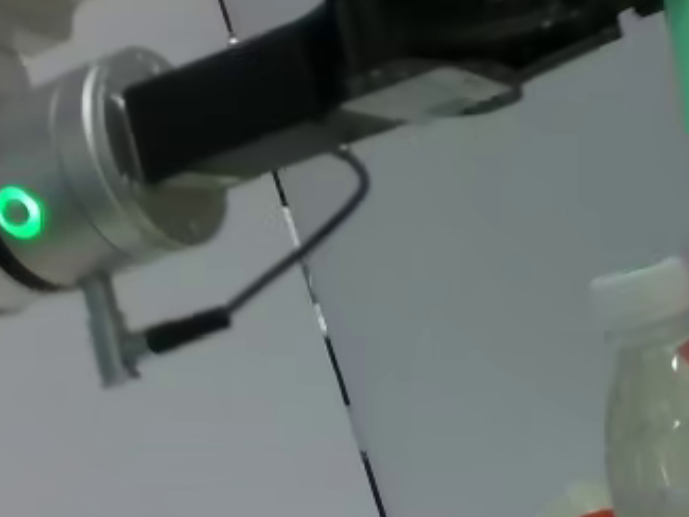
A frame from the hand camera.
* **point (221, 350) depth from viewpoint:** 0.945 m
* **camera proximity point (386, 208) vs point (13, 204):** Point (13, 204)
* **point (336, 164) distance to camera:** 0.922 m
* **point (289, 1) distance from viewpoint:** 0.918 m
* **3D distance between point (386, 208) and point (160, 509):** 0.263 m
* **point (160, 509) distance from lens:** 0.908 m
